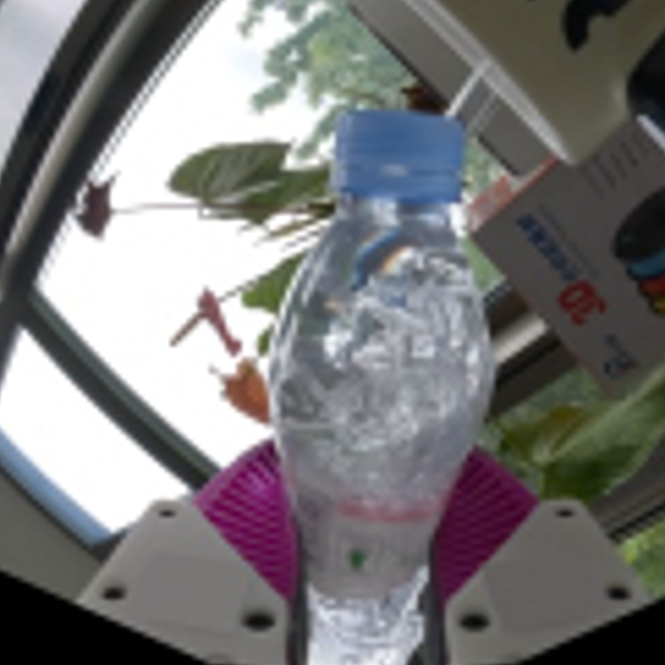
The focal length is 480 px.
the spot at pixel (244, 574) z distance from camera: 8.8 centimeters
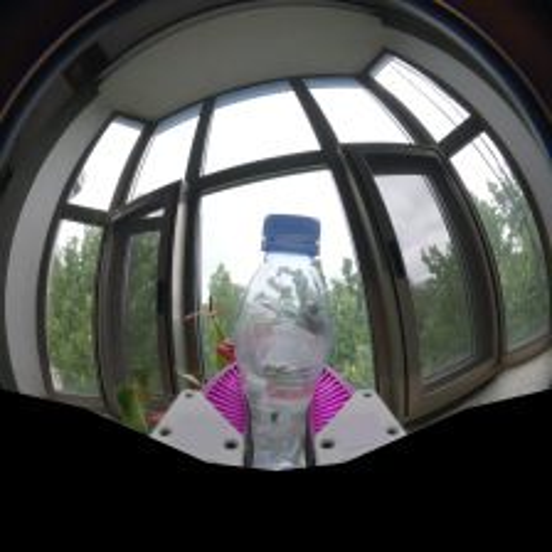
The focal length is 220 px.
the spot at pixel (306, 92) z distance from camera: 105.7 centimeters
